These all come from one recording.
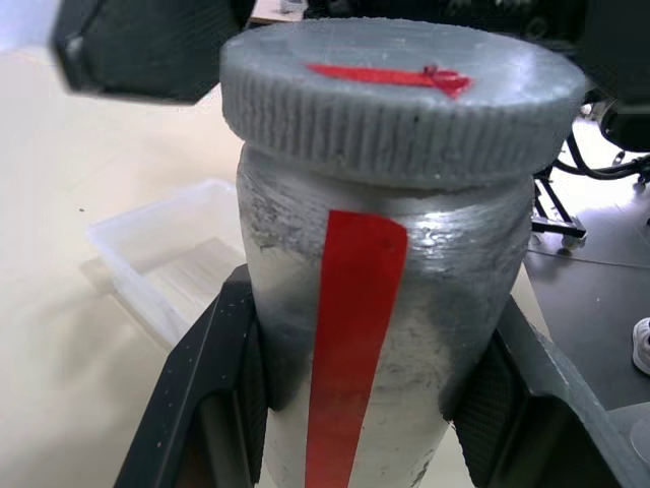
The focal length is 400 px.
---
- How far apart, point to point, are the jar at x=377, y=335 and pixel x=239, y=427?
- 2.6 cm.
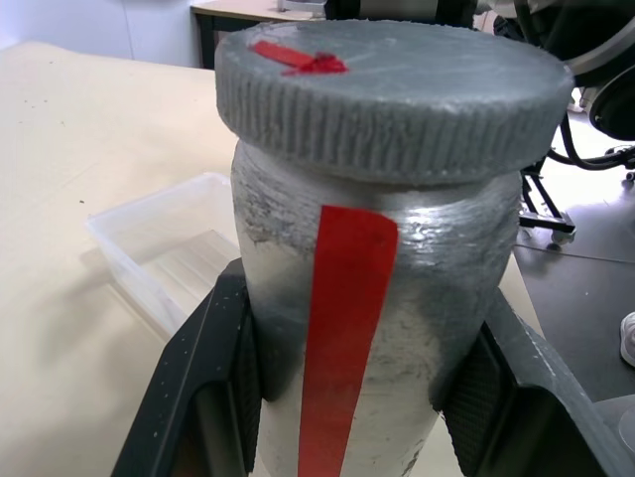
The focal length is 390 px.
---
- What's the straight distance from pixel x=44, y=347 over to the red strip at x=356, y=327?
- 20.3 cm.
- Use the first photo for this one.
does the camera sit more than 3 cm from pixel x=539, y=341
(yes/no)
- Yes.
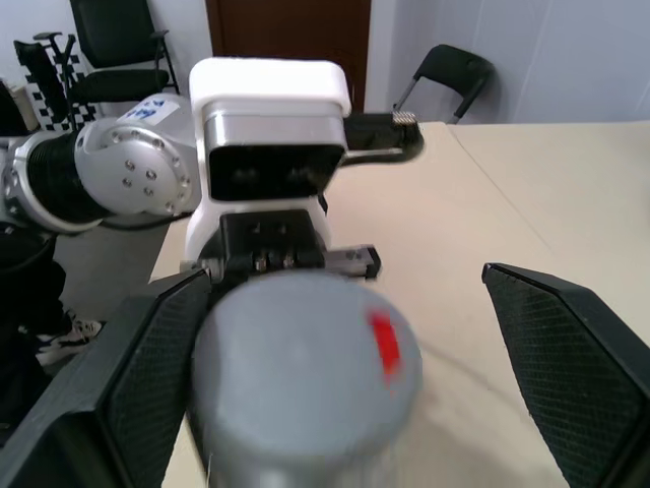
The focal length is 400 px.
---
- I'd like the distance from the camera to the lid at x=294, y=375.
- 7.5 cm.
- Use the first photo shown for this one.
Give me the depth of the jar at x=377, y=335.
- 5.7 cm.
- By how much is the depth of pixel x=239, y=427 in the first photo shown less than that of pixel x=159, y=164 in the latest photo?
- 15.3 cm.
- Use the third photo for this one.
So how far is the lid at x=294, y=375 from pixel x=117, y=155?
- 18.9 cm.
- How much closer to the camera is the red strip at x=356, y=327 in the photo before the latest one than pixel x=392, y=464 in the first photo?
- 2.1 cm.
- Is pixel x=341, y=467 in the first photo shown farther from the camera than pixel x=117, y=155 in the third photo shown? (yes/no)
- No.
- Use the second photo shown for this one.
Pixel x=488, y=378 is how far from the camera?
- 6.3 cm.
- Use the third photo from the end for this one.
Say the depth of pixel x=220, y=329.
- 6.7 cm.
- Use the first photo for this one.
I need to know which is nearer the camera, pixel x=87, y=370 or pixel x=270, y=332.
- Pixel x=270, y=332.
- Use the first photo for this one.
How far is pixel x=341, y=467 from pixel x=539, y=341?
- 4.3 cm.
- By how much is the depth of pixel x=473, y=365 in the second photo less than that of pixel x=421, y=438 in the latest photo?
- 17.3 cm.
